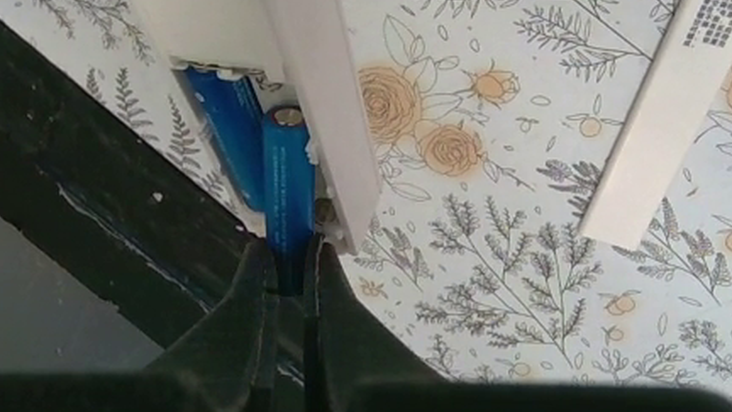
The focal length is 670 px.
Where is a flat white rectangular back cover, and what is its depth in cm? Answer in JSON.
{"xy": [683, 80], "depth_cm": 27.9}
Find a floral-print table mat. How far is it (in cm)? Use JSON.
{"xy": [522, 267], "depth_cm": 34.4}
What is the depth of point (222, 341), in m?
0.09
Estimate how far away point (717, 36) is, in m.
0.27
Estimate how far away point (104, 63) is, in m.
0.36
